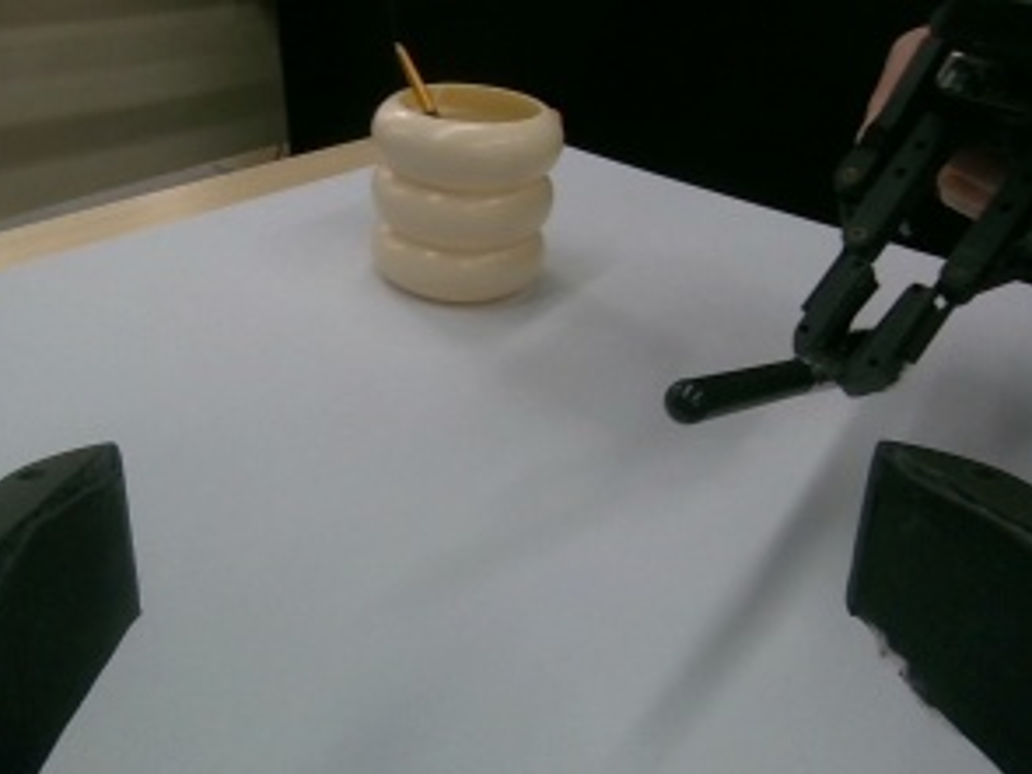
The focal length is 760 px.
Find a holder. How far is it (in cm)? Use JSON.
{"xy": [467, 194], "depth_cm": 39.1}
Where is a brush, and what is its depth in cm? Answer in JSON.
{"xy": [736, 390], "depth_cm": 20.3}
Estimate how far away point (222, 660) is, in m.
0.238
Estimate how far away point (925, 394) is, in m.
0.383
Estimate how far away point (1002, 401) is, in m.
0.381
